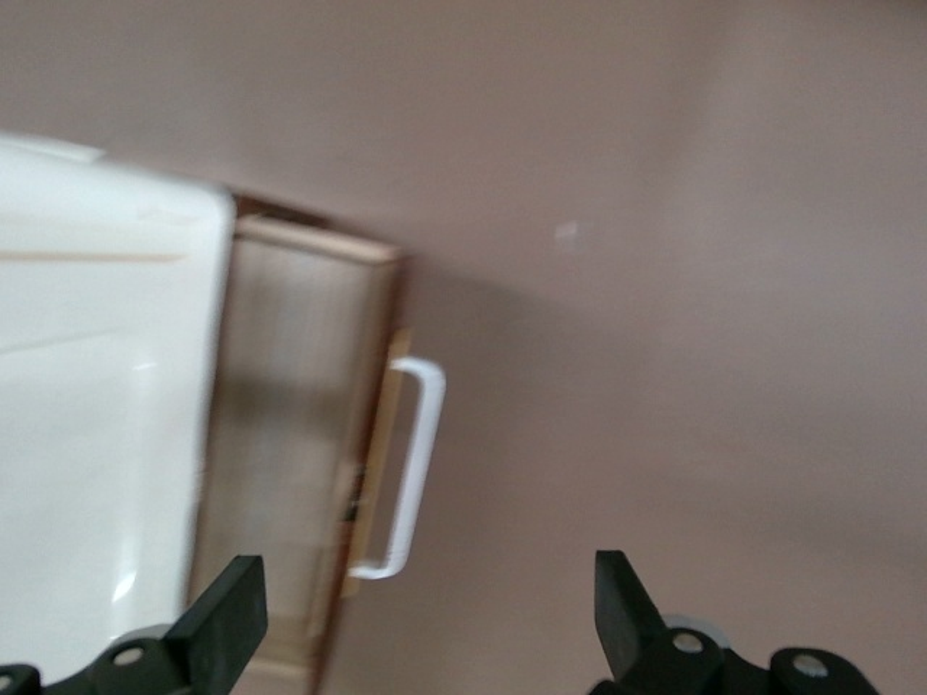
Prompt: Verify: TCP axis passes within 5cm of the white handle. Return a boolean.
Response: true

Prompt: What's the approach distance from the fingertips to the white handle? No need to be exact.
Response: 38cm

